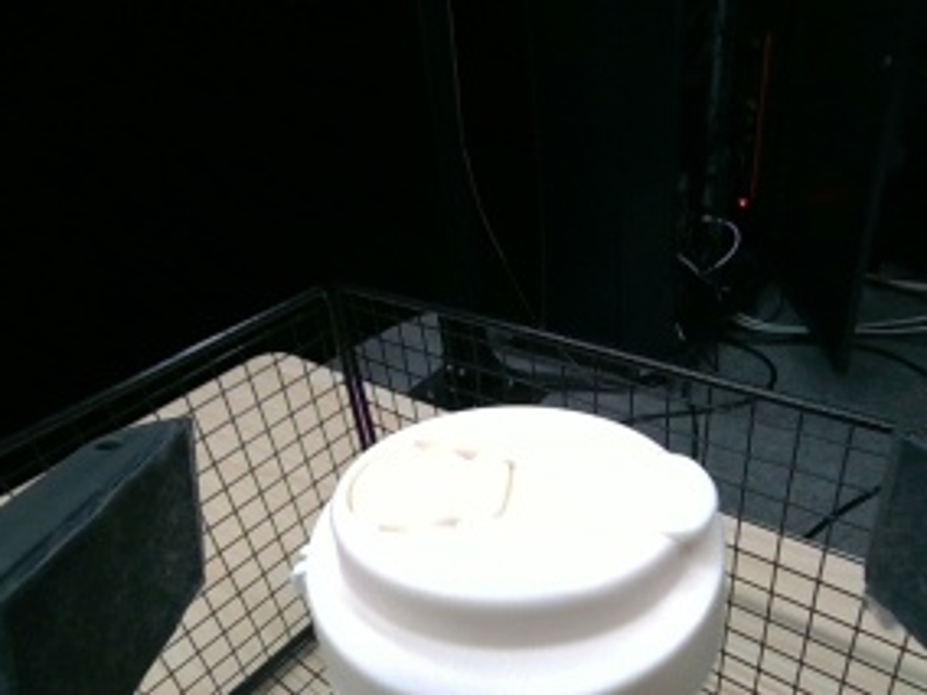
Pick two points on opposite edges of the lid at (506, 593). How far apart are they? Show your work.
Real size ≈ 7.9 cm
Opposite edges: (305, 593), (726, 593)
Size in pixels = 726 - 305 = 421 px
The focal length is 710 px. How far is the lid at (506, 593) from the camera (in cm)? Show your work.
Distance = focal length · real size / size in pixels = 710 · 7.9 / 421 = 13.3 cm
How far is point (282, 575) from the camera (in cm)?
39.0
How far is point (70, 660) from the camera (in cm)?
6.5
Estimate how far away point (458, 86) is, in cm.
138.4
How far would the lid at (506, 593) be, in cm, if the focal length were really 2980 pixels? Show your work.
Distance = focal length · real size / size in pixels = 2980 · 7.9 / 421 = 55.9 cm
